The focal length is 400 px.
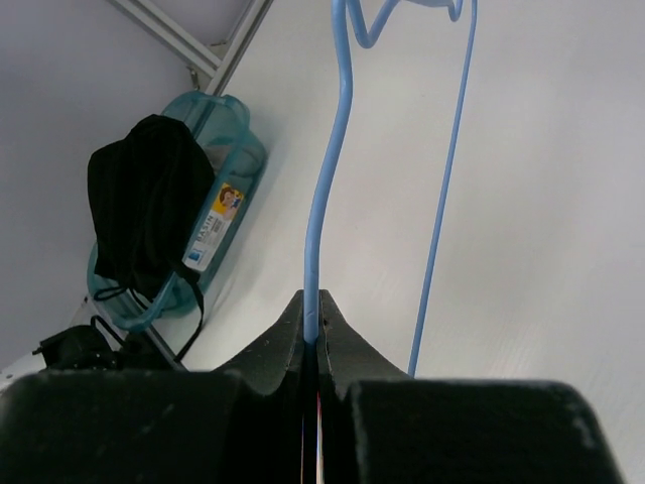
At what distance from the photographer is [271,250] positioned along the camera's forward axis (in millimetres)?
540

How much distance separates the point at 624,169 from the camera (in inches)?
13.01

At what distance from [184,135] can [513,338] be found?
1.467ft

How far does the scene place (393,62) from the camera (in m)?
0.519

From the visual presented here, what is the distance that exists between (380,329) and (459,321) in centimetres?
8.2

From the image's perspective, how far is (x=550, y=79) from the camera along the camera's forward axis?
15.37 inches

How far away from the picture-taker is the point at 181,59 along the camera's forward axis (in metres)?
0.713

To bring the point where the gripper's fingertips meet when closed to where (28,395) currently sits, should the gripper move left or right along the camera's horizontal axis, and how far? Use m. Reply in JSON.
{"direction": "left", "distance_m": 0.021}

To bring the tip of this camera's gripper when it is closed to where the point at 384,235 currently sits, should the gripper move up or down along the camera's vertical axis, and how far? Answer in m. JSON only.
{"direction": "up", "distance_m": 0.031}

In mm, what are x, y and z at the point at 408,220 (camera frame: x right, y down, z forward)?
(95, -28, 435)

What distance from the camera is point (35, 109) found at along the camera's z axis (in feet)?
2.009

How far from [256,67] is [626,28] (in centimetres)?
53.5

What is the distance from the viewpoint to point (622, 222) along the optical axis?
1.050 feet

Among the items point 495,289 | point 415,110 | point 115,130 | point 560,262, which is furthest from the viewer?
point 115,130

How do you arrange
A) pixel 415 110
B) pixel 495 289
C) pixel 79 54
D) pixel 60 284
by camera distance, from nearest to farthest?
1. pixel 495 289
2. pixel 415 110
3. pixel 79 54
4. pixel 60 284

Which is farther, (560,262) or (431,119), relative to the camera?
(431,119)

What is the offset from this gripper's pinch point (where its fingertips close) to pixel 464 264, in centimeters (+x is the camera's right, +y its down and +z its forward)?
(14.2, -0.1, 23.6)

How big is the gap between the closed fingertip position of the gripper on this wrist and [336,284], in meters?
0.316

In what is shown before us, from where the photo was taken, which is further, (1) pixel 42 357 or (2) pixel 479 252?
(1) pixel 42 357

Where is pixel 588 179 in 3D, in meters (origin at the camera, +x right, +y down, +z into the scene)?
(0.234, -0.058, 0.344)

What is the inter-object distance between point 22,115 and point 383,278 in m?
0.608

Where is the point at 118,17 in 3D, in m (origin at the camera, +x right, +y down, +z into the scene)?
(-0.331, -0.370, 0.633)

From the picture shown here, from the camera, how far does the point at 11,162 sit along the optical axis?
619mm

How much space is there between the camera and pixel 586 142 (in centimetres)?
35.4

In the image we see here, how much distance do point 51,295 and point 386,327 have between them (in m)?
0.670

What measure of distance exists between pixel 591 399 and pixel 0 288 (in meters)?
0.858

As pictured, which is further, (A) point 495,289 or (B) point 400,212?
(B) point 400,212
